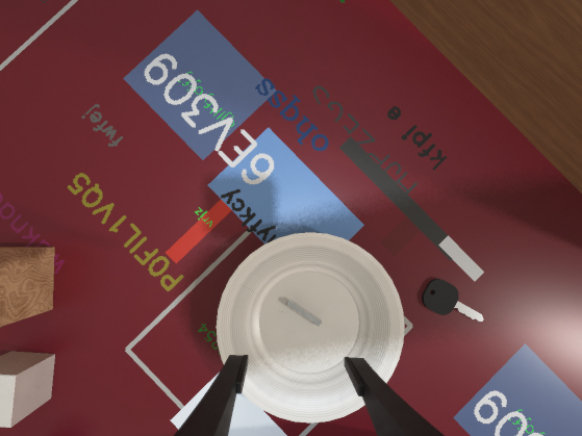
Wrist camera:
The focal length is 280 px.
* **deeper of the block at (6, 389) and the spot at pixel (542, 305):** the spot at pixel (542, 305)
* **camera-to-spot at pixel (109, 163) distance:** 225 mm
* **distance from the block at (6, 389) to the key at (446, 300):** 323 mm
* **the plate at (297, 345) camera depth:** 220 mm
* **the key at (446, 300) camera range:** 229 mm
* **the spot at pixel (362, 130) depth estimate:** 237 mm
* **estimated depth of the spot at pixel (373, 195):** 234 mm
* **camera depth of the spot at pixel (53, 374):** 213 mm
